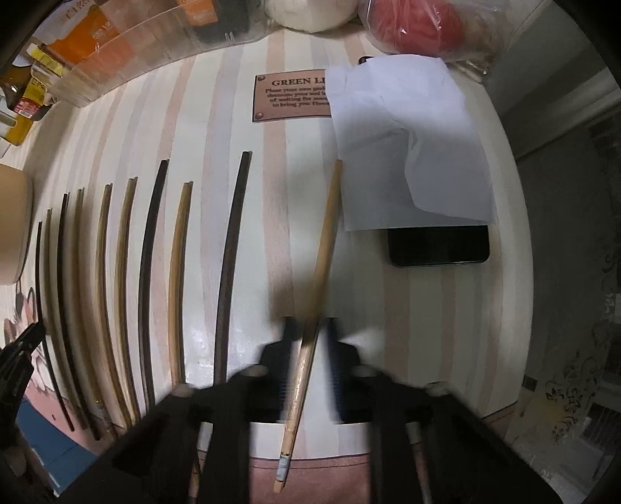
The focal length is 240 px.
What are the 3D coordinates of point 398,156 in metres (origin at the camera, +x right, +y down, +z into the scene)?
(0.055, -0.066, 0.131)

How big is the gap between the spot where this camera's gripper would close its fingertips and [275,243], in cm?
5.3

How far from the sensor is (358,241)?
0.14m

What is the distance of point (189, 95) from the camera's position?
148mm

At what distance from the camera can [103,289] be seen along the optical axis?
0.14 meters

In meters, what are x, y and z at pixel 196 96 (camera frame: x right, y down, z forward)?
(-0.093, -0.139, 0.148)

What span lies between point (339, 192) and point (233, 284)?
8.3cm

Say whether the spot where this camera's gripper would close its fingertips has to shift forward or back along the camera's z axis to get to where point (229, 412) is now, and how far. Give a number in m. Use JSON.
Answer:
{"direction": "back", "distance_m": 0.075}

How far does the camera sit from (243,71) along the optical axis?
0.15 meters

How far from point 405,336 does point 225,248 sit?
0.12m

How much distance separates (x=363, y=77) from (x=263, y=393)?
0.20 meters

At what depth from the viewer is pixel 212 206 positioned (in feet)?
0.46

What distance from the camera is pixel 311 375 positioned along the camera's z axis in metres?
0.13

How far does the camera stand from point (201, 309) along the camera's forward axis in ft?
0.44

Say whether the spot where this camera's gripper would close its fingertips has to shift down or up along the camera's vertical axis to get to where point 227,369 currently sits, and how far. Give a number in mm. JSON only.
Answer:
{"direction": "down", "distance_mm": 29}

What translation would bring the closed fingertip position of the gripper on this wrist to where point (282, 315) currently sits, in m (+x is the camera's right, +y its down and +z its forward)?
(-0.016, -0.007, 0.005)

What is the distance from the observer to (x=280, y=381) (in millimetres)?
73

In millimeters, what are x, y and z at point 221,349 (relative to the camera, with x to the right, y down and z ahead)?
(-53, 52, 133)

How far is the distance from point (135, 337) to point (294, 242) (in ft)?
0.43

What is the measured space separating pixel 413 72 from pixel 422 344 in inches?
7.77

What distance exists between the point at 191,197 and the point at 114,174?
0.09 metres

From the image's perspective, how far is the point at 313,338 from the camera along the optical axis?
0.13 metres
